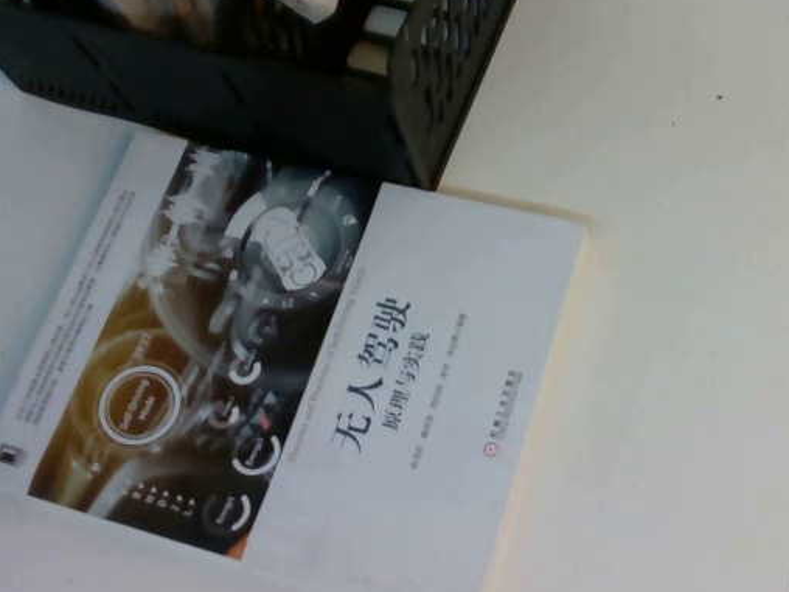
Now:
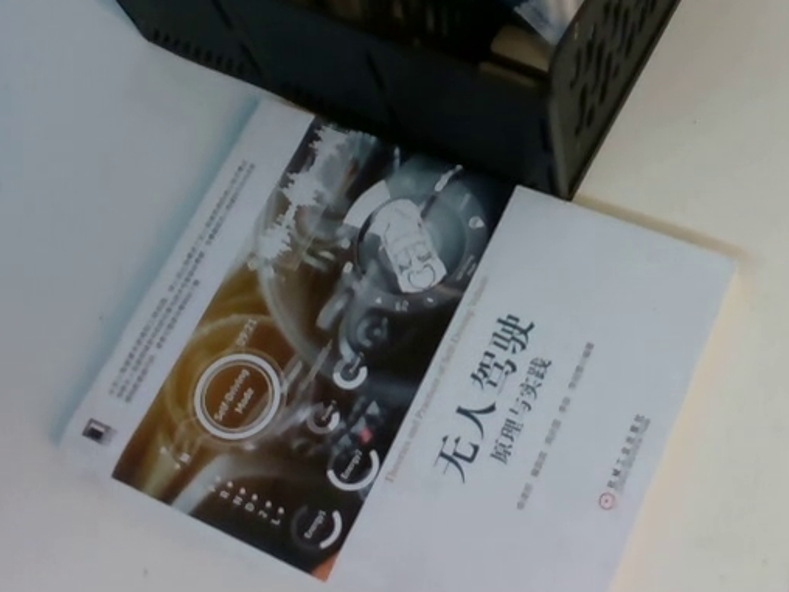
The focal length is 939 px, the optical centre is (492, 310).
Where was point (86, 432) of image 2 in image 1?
[0, 457]
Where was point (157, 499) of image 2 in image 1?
[73, 509]
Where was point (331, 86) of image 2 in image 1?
[199, 110]
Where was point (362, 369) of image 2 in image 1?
[256, 364]
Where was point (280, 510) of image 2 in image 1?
[191, 502]
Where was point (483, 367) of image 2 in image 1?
[368, 347]
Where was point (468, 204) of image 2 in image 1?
[339, 204]
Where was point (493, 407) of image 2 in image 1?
[380, 382]
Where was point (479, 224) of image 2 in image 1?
[351, 221]
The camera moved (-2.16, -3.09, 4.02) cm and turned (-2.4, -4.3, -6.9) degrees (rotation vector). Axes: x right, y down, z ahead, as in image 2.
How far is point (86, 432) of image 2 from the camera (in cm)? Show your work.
Match in image 1: (0, 457)
Lens distortion: small
Corrected for the turn = (0, 457) rotated by (2.4, 4.3, 6.9) degrees = (77, 359)
Parallax in y = 359 - 432 = -73 px
Pixels from centre = 359 - 310 = 49 px
Depth = (focal length * move down - pixels from centre * move ahead) / parallax = (939 * (-3.09) - 49 * 4.02) / (-73) = (-2901.51 - 196.98) / (-73) = -3098.49 / (-73) = 42.4 cm
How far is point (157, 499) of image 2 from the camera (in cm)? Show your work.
Match in image 1: (73, 509)
Lens distortion: small
Corrected for the turn = (73, 509) rotated by (2.4, 4.3, 6.9) degrees = (140, 417)
Parallax in y = 417 - 499 = -82 px
Pixels from centre = 417 - 310 = 107 px
Depth = (focal length * move down - pixels from centre * move ahead) / parallax = (939 * (-3.09) - 107 * 4.02) / (-82) = (-2901.51 - 430.14) / (-82) = -3331.65 / (-82) = 40.6 cm
